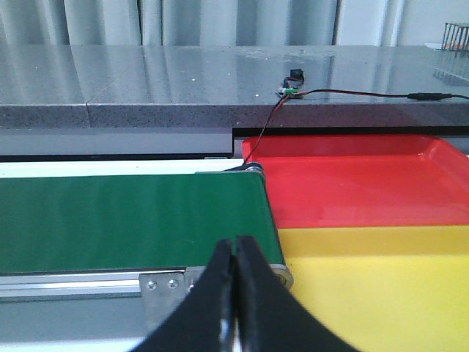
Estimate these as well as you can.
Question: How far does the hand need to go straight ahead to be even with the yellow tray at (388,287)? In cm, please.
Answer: 18.4

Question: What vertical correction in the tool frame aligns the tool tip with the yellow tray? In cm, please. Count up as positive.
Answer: -15.5

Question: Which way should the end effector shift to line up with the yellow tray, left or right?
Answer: right

